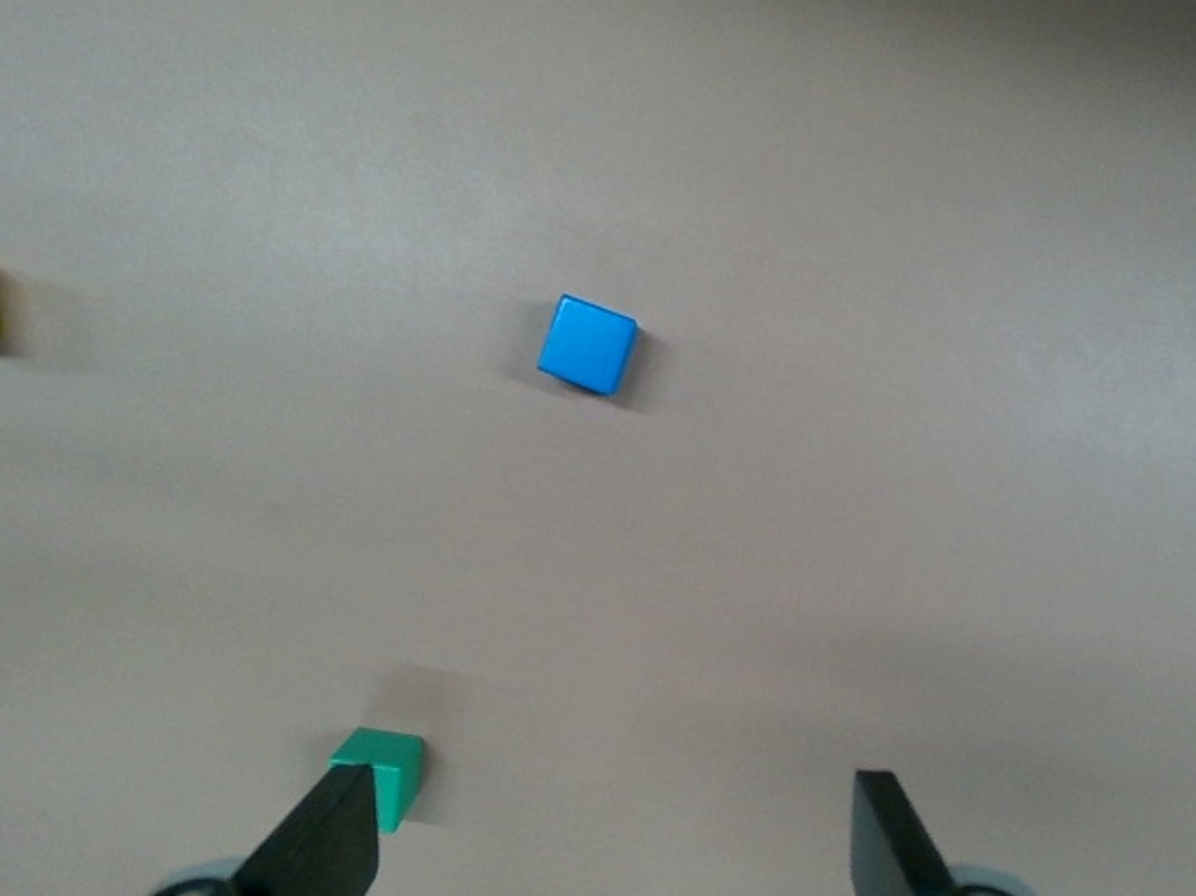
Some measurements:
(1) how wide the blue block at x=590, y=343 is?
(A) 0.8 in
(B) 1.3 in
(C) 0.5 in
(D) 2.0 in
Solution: (D) 2.0 in
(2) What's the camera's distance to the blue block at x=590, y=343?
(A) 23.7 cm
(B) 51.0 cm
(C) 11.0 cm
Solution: (B) 51.0 cm
